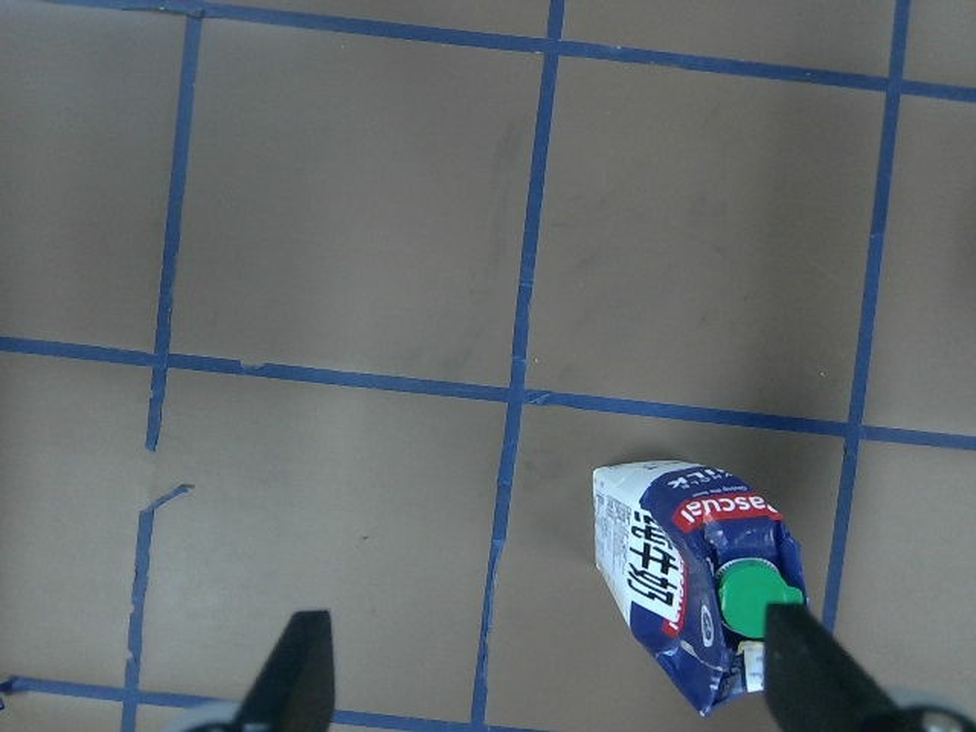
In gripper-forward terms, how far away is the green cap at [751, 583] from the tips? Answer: 144 mm
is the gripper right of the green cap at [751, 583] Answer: no
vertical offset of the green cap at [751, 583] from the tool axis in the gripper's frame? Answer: 53 mm down
